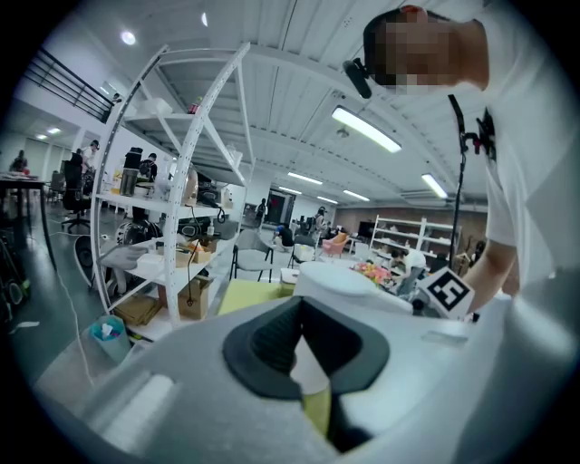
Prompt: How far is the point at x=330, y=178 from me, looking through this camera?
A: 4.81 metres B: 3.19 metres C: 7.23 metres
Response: A

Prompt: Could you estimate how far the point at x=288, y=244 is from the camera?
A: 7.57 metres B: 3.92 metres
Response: B

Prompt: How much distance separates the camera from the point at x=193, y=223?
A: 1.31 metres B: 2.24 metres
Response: A

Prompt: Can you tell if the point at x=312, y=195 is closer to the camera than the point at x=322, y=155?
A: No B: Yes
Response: A

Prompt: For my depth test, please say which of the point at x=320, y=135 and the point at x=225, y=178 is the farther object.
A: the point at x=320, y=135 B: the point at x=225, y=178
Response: A

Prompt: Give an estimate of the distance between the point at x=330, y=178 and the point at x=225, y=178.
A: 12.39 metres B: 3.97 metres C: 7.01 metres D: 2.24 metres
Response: B

